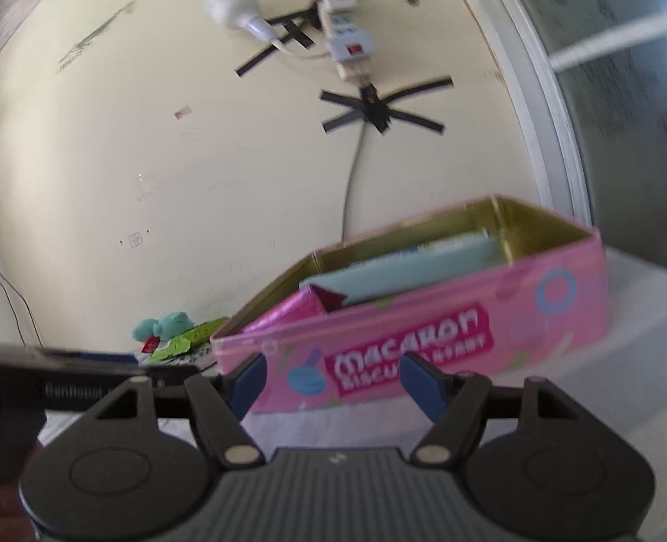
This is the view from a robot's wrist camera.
Can you tell if the point at x=134, y=146 is closer to the camera than the point at x=366, y=432? Answer yes or no.
Answer:
No
Taking the point at x=507, y=333 as the reference, how far behind it is the point at x=325, y=238 in depth in centimetres? Answer in a sentence.
Answer:
From the camera, the point at x=325, y=238 is more distant than the point at x=507, y=333 by 36.1 cm.
Give me the range from the camera to the point at x=448, y=355. Give it in centimetres. Answer in a sentence.
Answer:
The picture puts the point at x=448, y=355 at a depth of 18.8 cm.
how far apart the point at x=287, y=251 and the point at x=400, y=35
Give it in centimetres. Answer in a sentence.
Answer:
As the crow flies, the point at x=287, y=251 to the point at x=400, y=35 is 42.9 cm.
From the camera's point of view, is the point at x=287, y=251 more than 30 cm away? Answer yes or no.
Answer:
Yes
Estimate depth: the point at x=400, y=35. Give it in centimetres. Answer in a sentence.
Answer:
From the lens, the point at x=400, y=35 is about 43.4 cm away.
